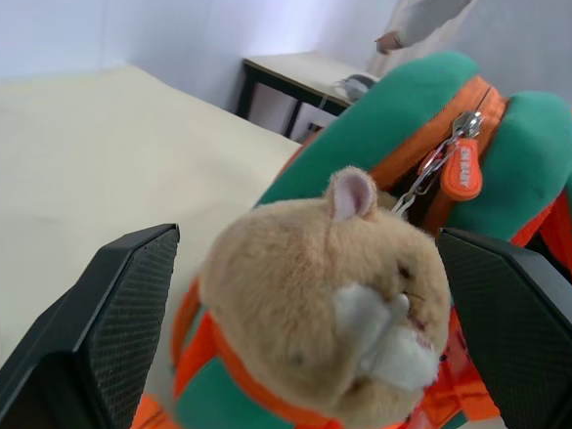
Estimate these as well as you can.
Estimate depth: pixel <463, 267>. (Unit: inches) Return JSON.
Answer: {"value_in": 3.6}
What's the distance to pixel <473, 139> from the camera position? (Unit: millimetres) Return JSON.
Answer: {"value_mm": 145}
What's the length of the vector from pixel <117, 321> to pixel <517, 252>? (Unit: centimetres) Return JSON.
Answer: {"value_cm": 7.7}
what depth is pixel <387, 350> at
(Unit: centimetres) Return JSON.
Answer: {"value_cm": 10.4}
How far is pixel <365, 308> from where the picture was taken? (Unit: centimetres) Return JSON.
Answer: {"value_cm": 10.6}
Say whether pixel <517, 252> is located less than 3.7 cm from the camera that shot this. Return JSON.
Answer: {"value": false}
